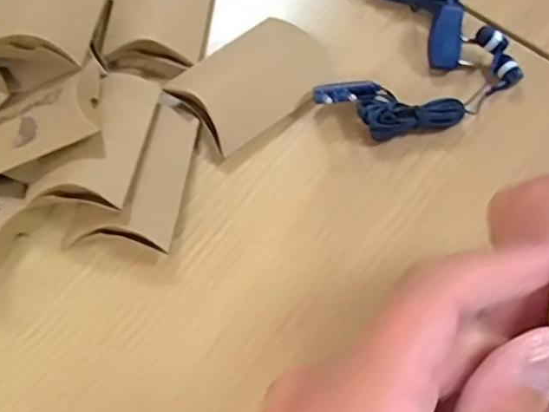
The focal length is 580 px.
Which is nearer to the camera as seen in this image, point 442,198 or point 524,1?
point 442,198

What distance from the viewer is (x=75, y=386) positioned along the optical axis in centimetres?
28.1

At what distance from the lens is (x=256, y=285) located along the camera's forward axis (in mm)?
293

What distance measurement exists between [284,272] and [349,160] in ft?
0.245

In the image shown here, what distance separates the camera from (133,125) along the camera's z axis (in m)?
0.318

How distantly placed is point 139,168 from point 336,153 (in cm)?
10.7

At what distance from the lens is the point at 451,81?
1.121ft

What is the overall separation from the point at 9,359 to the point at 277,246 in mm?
144

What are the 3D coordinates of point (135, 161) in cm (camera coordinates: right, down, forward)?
(-7.2, -2.3, 30.7)

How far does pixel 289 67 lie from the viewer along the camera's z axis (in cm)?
34.7

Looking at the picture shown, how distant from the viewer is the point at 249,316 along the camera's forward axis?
28.7 centimetres

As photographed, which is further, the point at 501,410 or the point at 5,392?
the point at 5,392

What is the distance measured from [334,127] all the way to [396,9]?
92 millimetres

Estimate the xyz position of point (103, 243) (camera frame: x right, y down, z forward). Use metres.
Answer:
(-0.090, 0.020, 0.307)

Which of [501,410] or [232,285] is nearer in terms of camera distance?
[501,410]

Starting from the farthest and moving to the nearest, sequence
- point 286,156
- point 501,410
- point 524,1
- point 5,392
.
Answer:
point 524,1 > point 286,156 > point 5,392 > point 501,410

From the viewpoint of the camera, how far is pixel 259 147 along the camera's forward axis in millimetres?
327

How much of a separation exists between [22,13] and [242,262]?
0.644ft

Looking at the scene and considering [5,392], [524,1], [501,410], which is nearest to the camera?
[501,410]

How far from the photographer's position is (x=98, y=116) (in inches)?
12.35

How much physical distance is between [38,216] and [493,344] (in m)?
0.244

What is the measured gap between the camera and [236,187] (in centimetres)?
31.9

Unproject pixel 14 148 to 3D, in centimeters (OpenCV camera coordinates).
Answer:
(-13.3, -2.9, 30.3)
